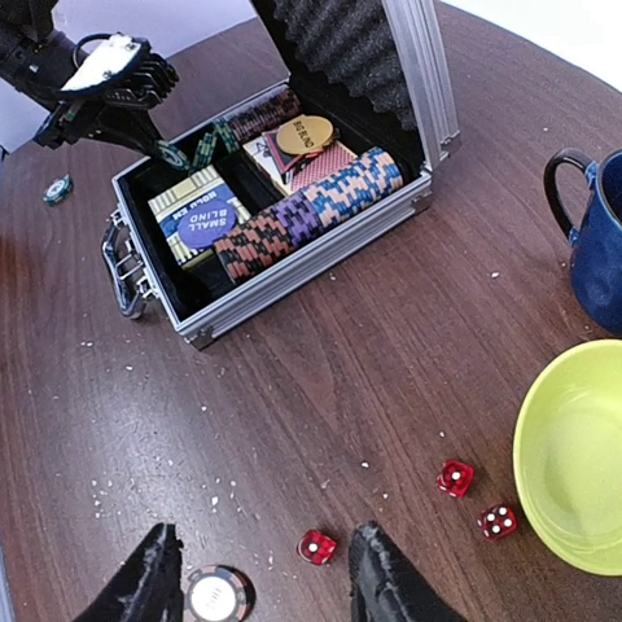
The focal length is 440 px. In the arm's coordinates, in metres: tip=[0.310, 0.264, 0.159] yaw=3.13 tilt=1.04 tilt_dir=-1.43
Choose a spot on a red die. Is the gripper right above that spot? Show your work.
Red die: at (316, 547)
Spot straight below the gripper: (333, 559)
Error right in the picture ~ -0.007 m
Error up in the picture ~ 0.007 m
Picture right, in the arm's axes = (cos(yaw), sin(yaw)) = (cos(3.13), sin(3.13)) = (-1.000, 0.012)
Picture up, in the arm's axes = (-sin(yaw), cos(yaw)) = (-0.012, -1.000)
Move = error right * picture right + error up * picture up = -0.007 * (-1.000, 0.012) + 0.007 * (-0.012, -1.000) = (0.007, -0.007) m
Target = tip + move = (0.310, 0.264) + (0.007, -0.007) = (0.317, 0.257) m
Distance to move = sqrt(0.007**2 + (-0.007)**2) = 0.010 m
Lined up (within 0.02 m)? 0.010 < 0.02, so yes
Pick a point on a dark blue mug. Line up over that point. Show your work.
Dark blue mug: at (618, 258)
Spot straight below the gripper: (333, 559)
Error right in the picture ~ 0.175 m
Error up in the picture ~ 0.111 m
Picture right, in the arm's axes = (cos(yaw), sin(yaw)) = (cos(3.13), sin(3.13)) = (-1.000, 0.012)
Picture up, in the arm's axes = (-sin(yaw), cos(yaw)) = (-0.012, -1.000)
Move = error right * picture right + error up * picture up = 0.175 * (-1.000, 0.012) + 0.111 * (-0.012, -1.000) = (-0.176, -0.109) m
Target = tip + move = (0.310, 0.264) + (-0.176, -0.109) = (0.134, 0.155) m
Distance to move = sqrt((-0.176)**2 + (-0.109)**2) = 0.207 m
Already lined up (within 0.02 m)? 0.207 >= 0.02, so no
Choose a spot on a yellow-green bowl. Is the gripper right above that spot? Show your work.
Yellow-green bowl: at (590, 439)
Spot straight below the gripper: (333, 559)
Error right in the picture ~ 0.150 m
Error up in the picture ~ 0.037 m
Picture right, in the arm's axes = (cos(yaw), sin(yaw)) = (cos(3.13), sin(3.13)) = (-1.000, 0.012)
Picture up, in the arm's axes = (-sin(yaw), cos(yaw)) = (-0.012, -1.000)
Move = error right * picture right + error up * picture up = 0.150 * (-1.000, 0.012) + 0.037 * (-0.012, -1.000) = (-0.150, -0.035) m
Target = tip + move = (0.310, 0.264) + (-0.150, -0.035) = (0.160, 0.229) m
Distance to move = sqrt((-0.150)**2 + (-0.035)**2) = 0.154 m
Lined up (within 0.02 m)? 0.154 >= 0.02, so no
